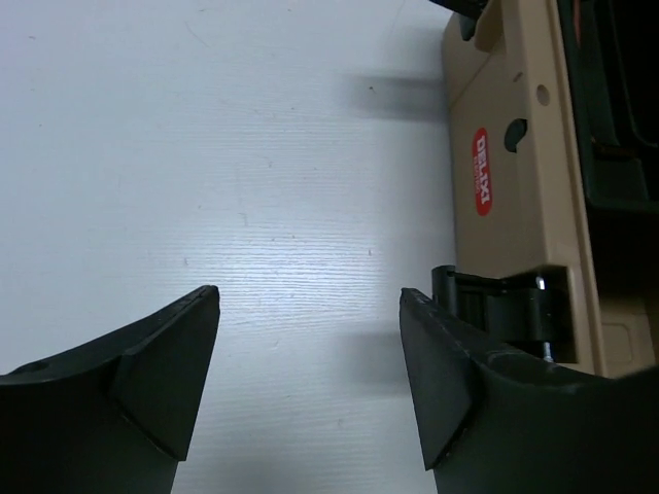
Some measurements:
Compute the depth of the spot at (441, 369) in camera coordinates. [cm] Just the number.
9.7
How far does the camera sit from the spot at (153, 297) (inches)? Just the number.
13.4
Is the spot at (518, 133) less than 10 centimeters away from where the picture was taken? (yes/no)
no
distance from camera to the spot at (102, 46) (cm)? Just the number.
39.4
